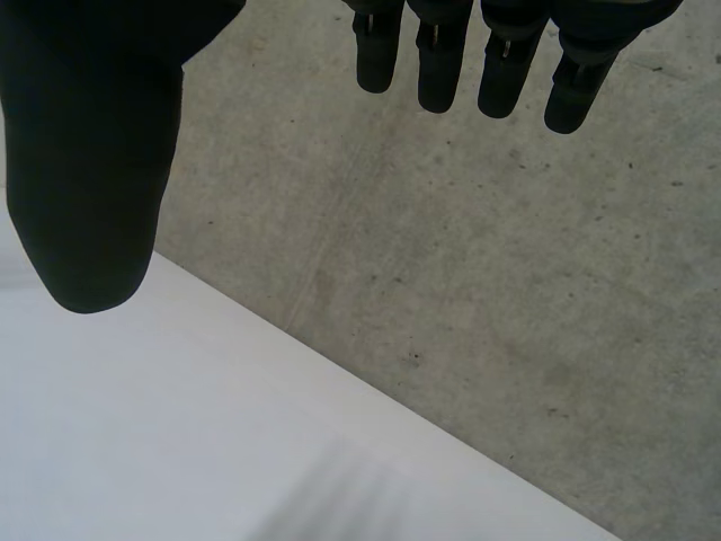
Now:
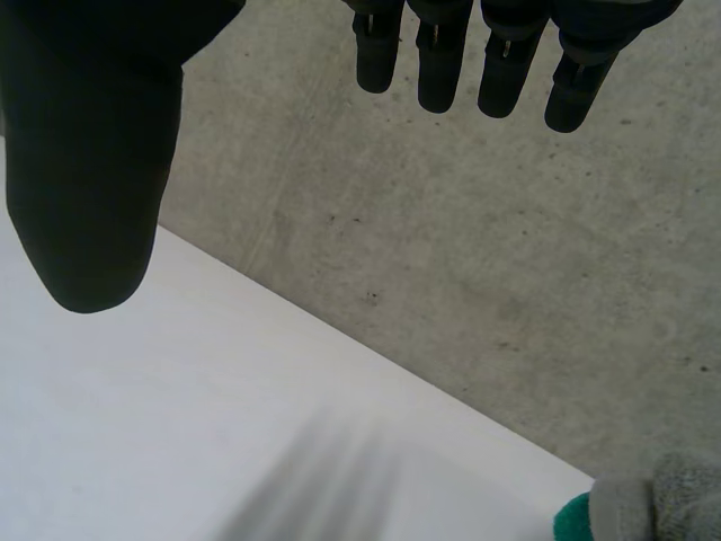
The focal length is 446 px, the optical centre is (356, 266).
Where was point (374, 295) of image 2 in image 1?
[416, 356]
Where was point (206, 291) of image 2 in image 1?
[251, 352]
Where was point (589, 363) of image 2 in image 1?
[646, 433]
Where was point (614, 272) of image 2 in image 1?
[670, 337]
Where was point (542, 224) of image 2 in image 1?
[590, 287]
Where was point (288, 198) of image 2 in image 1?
[331, 258]
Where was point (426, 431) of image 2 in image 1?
[475, 506]
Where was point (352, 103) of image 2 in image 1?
[394, 166]
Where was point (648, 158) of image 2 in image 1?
[701, 221]
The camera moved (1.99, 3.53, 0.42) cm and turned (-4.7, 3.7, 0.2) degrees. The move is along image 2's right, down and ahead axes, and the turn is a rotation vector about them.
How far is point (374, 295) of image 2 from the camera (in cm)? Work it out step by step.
Same point in image 1: (416, 356)
Lens distortion: small
With the camera's turn undone = (416, 356) rotated by (4.7, -3.7, -0.2) degrees = (387, 318)
Shift in y = 318 - 295 = 23 px
Pixels from centre = 318 - 266 = 52 px
Depth = (focal length * move down - pixels from centre * move ahead) / shift = (446 * 3.53 - 52 * 0.42) / 23 = (1574.38 - 21.84) / 23 = 1552.54 / 23 = 67.5 cm
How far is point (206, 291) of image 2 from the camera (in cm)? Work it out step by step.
Same point in image 1: (251, 352)
Lens distortion: small
With the camera's turn undone = (251, 352) rotated by (4.7, -3.7, -0.2) degrees = (222, 316)
Shift in y = 316 - 291 = 25 px
Pixels from centre = 316 - 266 = 50 px
Depth = (focal length * move down - pixels from centre * move ahead) / shift = (446 * 3.53 - 50 * 0.42) / 25 = (1574.38 - 21) / 25 = 1553.38 / 25 = 62.1 cm
